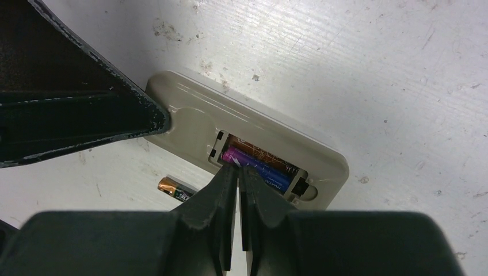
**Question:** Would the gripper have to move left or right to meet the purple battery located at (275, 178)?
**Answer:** Right

